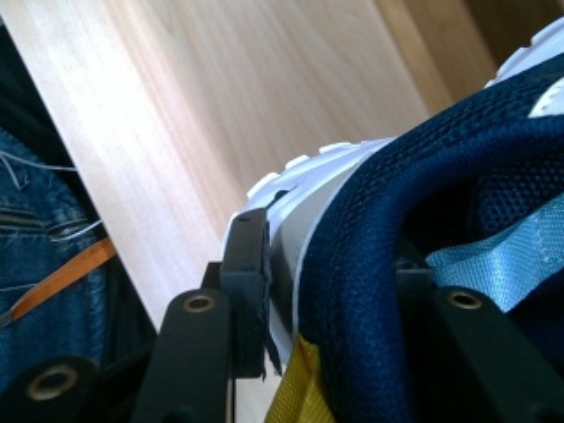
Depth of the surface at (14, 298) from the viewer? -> ~11.6 in
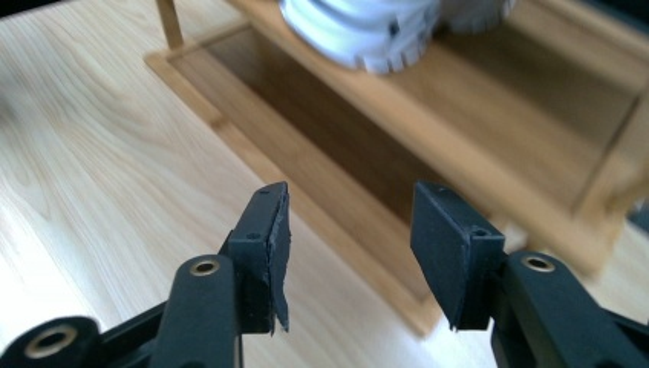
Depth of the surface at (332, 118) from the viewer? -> ~16.7 in
